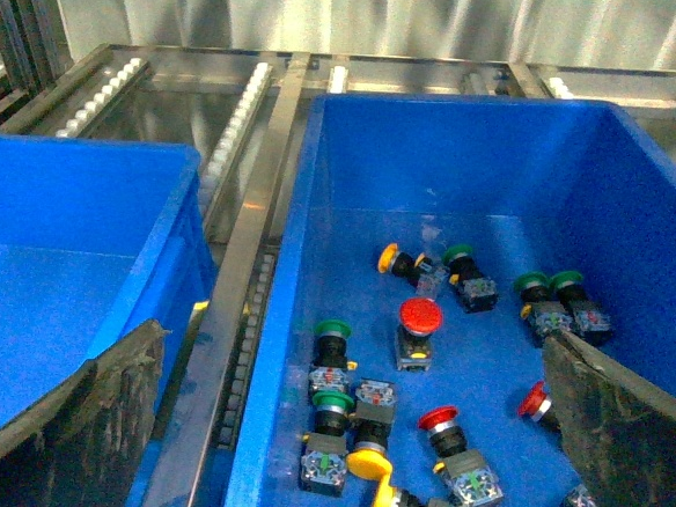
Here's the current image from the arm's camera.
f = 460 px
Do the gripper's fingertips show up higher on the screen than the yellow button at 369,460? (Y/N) Y
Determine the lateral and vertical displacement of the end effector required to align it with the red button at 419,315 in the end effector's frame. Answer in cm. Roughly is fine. 10 cm right; 22 cm down
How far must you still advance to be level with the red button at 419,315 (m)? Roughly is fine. 0.27 m
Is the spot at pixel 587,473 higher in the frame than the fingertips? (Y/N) N
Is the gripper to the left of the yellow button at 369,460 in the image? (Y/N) Y
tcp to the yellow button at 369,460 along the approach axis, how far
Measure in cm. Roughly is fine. 15 cm
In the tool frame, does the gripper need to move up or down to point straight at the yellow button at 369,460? down
